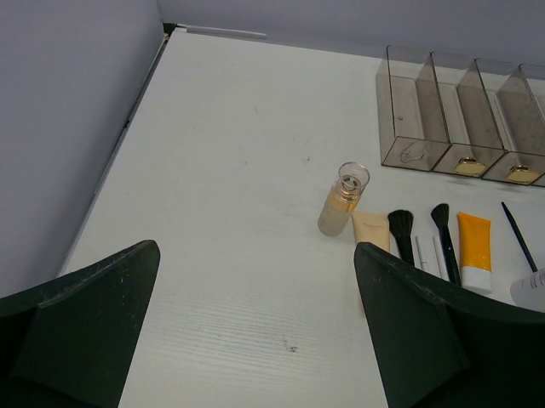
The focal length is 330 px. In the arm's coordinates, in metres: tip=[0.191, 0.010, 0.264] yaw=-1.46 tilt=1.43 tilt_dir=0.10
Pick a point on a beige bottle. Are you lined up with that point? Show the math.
Beige bottle: pixel (345, 193)
Spot straight below the gripper: (251, 345)
Offset right in the picture ≈ 0.100 m
Offset up in the picture ≈ 0.145 m
Picture right, in the arm's axes = (cos(yaw), sin(yaw)) = (cos(-1.46), sin(-1.46)) = (0.111, -0.994)
Picture up, in the arm's axes = (-sin(yaw), cos(yaw)) = (0.994, 0.111)
Move = offset right × picture right + offset up × picture up = 0.100 × (0.111, -0.994) + 0.145 × (0.994, 0.111) = (0.155, -0.083) m
Goal = tip + move = (0.191, 0.010) + (0.155, -0.083) = (0.346, -0.073) m
Length of the move = √(0.155² + (-0.083)²) = 0.176 m
Lined up (within 0.02 m)? 0.176 ≥ 0.02, so no
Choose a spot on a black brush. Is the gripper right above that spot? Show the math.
Black brush: pixel (439, 214)
Spot straight below the gripper: (251, 345)
Offset right in the picture ≈ 0.258 m
Offset up in the picture ≈ 0.172 m
Picture right, in the arm's axes = (cos(yaw), sin(yaw)) = (cos(-1.46), sin(-1.46)) = (0.111, -0.994)
Picture up, in the arm's axes = (-sin(yaw), cos(yaw)) = (0.994, 0.111)
Move = offset right × picture right + offset up × picture up = 0.258 × (0.111, -0.994) + 0.172 × (0.994, 0.111) = (0.200, -0.237) m
Goal = tip + move = (0.191, 0.010) + (0.200, -0.237) = (0.391, -0.227) m
Length of the move = √(0.200² + (-0.237)²) = 0.310 m
Lined up (within 0.02 m)? 0.310 ≥ 0.02, so no
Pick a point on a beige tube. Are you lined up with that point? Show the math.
Beige tube: pixel (371, 227)
Spot straight below the gripper: (251, 345)
Offset right in the picture ≈ 0.156 m
Offset up in the picture ≈ 0.148 m
Picture right, in the arm's axes = (cos(yaw), sin(yaw)) = (cos(-1.46), sin(-1.46)) = (0.111, -0.994)
Picture up, in the arm's axes = (-sin(yaw), cos(yaw)) = (0.994, 0.111)
Move = offset right × picture right + offset up × picture up = 0.156 × (0.111, -0.994) + 0.148 × (0.994, 0.111) = (0.164, -0.139) m
Goal = tip + move = (0.191, 0.010) + (0.164, -0.139) = (0.355, -0.129) m
Length of the move = √(0.164² + (-0.139)²) = 0.215 m
Lined up (within 0.02 m)? 0.215 ≥ 0.02, so no
